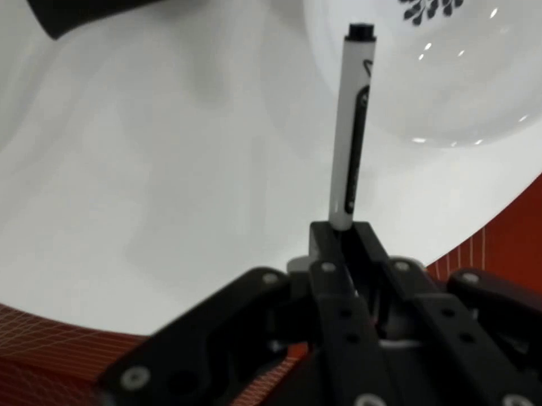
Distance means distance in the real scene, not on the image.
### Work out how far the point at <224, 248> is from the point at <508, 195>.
Around 21.2 cm.

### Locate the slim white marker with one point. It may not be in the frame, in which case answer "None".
<345, 141>

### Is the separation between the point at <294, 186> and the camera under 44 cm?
yes

